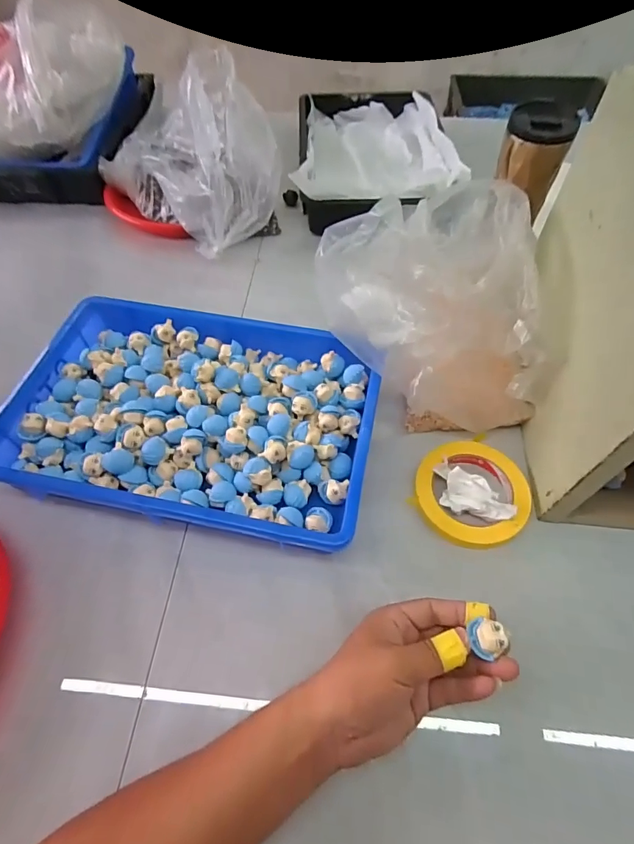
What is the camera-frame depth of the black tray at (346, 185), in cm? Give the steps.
Edges: (297, 170), (469, 172)
Physical size parallel to the image plane ≈ 29.5 cm
Size in pixels = √((469 - 297)² + (172 - 170)²) = 172 px
Focal length ≈ 450 px
Distance = focal length × physical size / size in pixels = 450 × 29.5 / 172 = 77.2 cm
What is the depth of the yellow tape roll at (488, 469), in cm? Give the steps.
Edges: (414, 494), (532, 494)
Physical size parallel to the image plane ≈ 11.9 cm
Size in pixels = 532 - 414 = 118 px
Distance = focal length × physical size / size in pixels = 450 × 11.9 / 118 = 45.4 cm
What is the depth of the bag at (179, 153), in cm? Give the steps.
Edges: (229, 51), (114, 188)
Physical size parallel to the image plane ≈ 25.7 cm
Size in pixels = √((229 - 114)² + (188 - 51)²) = 179 px
Distance = focal length × physical size / size in pixels = 450 × 25.7 / 179 = 64.6 cm
